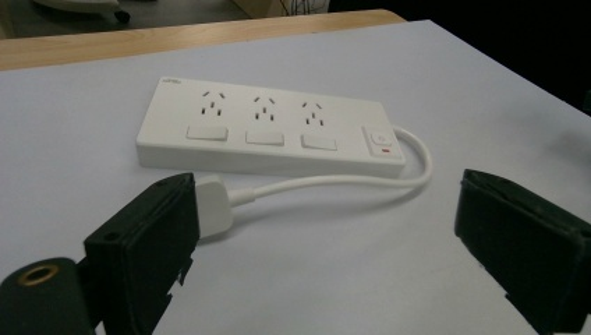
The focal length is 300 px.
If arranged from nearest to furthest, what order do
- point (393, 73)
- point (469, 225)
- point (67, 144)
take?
point (469, 225) < point (67, 144) < point (393, 73)

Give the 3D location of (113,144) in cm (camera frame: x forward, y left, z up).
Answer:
(23.8, 14.4, 1.8)

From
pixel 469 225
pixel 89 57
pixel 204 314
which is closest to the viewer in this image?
pixel 469 225

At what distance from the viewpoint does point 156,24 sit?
5.463 ft

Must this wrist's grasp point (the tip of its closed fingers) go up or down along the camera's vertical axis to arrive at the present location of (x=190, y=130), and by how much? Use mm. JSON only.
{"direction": "up", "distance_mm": 36}

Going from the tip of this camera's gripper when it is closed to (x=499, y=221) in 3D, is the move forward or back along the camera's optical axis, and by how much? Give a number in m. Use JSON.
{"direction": "back", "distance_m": 0.036}

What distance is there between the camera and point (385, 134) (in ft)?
0.893

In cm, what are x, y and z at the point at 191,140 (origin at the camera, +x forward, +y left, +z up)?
(22.3, 7.7, 2.0)

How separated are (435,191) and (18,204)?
31.5cm

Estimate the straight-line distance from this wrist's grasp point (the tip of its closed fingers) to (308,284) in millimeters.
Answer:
106

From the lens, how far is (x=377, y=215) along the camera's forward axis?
0.242 metres

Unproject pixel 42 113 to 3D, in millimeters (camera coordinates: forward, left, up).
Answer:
(245, 207, 44)

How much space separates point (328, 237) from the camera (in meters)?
0.220

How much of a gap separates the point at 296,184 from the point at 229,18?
1.956 m

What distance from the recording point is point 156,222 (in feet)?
0.228

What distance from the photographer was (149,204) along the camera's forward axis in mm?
73

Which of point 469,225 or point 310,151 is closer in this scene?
point 469,225

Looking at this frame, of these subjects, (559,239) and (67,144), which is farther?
(67,144)

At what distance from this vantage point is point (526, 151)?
348 millimetres

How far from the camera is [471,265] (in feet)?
0.750

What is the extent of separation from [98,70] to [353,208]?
0.276m

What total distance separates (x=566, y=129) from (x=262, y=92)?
1.347 feet

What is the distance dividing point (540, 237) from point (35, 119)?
319 mm

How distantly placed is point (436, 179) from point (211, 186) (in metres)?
0.211

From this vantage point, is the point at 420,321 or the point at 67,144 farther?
the point at 67,144

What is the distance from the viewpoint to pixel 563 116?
423mm

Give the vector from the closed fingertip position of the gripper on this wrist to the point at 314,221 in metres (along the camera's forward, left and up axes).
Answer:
(0.114, -0.004, -0.033)
